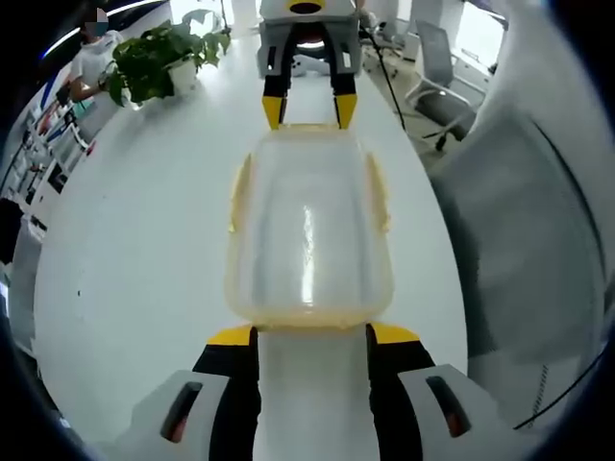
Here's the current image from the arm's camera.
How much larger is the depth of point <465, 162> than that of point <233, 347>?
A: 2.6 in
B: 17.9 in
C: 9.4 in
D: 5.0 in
D
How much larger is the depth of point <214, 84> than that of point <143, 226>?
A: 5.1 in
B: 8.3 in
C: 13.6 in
B
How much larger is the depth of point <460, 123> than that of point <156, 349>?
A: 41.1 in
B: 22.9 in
B
